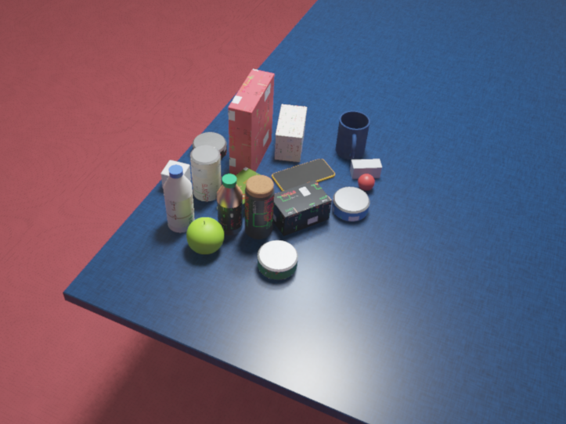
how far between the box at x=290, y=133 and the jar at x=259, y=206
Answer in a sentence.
Measured in 3D, the distance from the box at x=290, y=133 to the jar at x=259, y=206 is 1.0 ft.
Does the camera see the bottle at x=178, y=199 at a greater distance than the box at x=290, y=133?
no
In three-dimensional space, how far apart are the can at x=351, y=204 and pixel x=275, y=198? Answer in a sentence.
The real-world distance between the can at x=351, y=204 and pixel x=275, y=198 is approximately 0.6 ft.
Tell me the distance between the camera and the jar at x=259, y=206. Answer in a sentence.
Measured from the camera, the jar at x=259, y=206 is 4.3 ft away.
